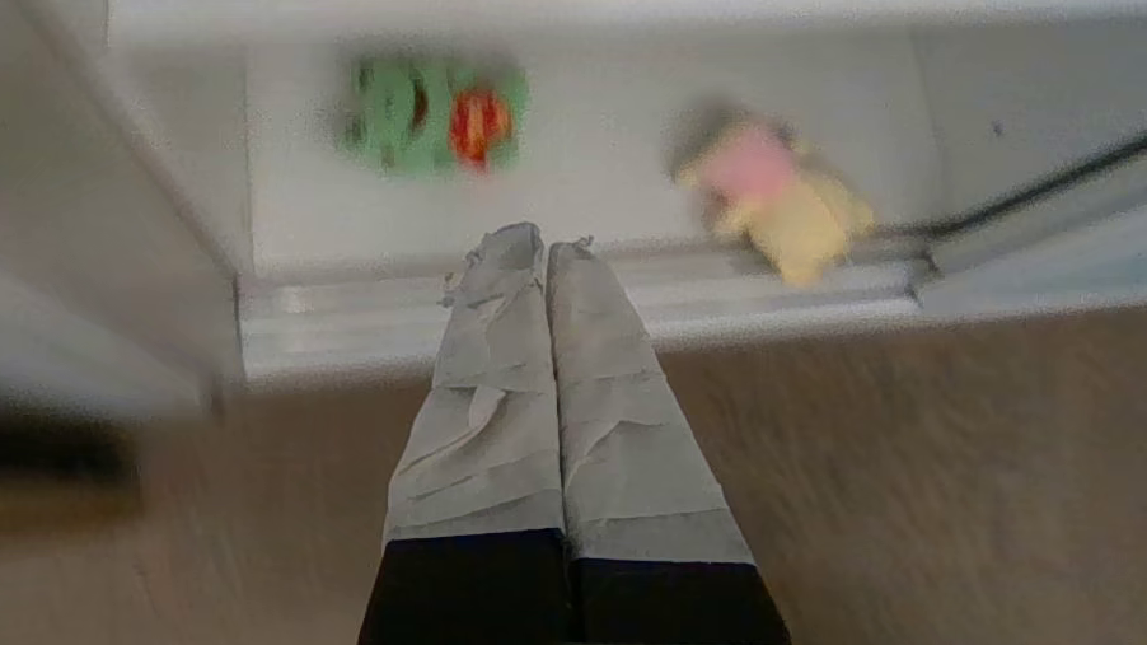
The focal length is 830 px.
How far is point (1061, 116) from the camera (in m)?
0.729
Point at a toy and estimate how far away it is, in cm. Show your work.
Position in the image: (792, 208)
Opposite edges: (712, 145), (834, 261)
Size in the image = √((834 − 712)² + (261 − 145)²) = 168 px
Physical size ≈ 16.4 cm
Depth = focal length × physical size / size in the image = 830 × 16.4 / 168 = 81.0 cm
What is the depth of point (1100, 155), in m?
0.692
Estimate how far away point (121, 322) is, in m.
0.527
